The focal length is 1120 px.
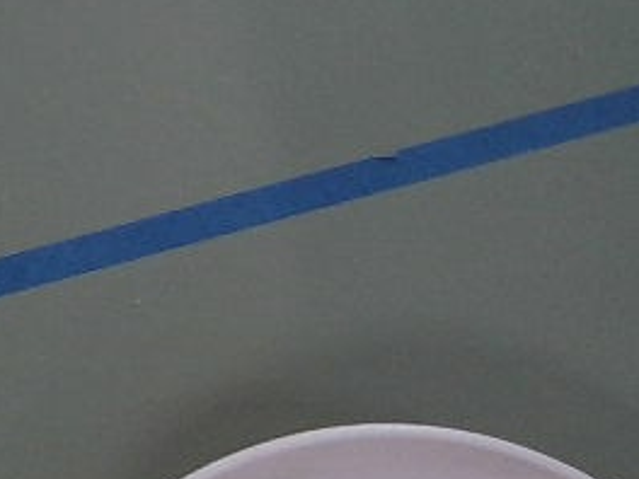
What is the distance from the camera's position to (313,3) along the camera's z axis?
1.035 ft

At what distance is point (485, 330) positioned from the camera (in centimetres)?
31.2

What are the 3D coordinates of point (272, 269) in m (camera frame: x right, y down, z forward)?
(-0.013, 0.008, 0.304)

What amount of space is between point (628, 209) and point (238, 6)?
0.12 metres

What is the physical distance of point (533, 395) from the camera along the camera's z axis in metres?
0.31

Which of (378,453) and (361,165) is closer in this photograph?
(378,453)

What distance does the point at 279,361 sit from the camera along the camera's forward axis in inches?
11.84

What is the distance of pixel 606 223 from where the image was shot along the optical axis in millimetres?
323

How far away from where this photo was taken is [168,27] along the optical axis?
0.31m

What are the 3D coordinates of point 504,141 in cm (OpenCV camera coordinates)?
(5.0, -2.7, 32.0)

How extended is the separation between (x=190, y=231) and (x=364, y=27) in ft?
0.25

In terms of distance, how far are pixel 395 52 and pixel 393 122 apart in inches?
0.79

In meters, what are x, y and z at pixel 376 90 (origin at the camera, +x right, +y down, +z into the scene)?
(0.015, -0.041, 0.316)

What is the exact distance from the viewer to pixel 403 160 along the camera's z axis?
31.4cm

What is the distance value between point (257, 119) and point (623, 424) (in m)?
0.13

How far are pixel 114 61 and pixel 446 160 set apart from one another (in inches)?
3.73

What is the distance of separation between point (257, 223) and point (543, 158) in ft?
0.27

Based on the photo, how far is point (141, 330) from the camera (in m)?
0.29

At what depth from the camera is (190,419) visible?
29.4 centimetres
